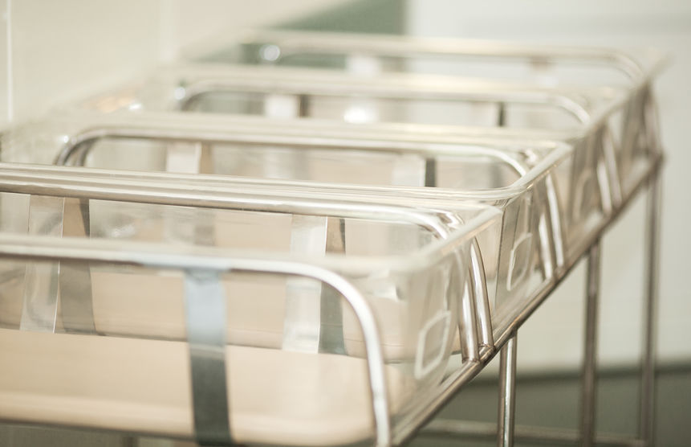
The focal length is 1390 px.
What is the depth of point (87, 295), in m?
1.57
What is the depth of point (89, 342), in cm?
155.2
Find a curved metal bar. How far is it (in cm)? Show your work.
Pixel: (380, 93)
Edge pixels: (187, 87), (588, 112)
Size in pixels = √((588 − 187)² + (112 − 87)²) = 402 px
True size ≈ 64.0 cm
Depth = focal length × true size ÷ size in pixels = 1390 × 64.0 ÷ 402 = 221.3 cm
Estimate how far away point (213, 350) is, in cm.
140.9
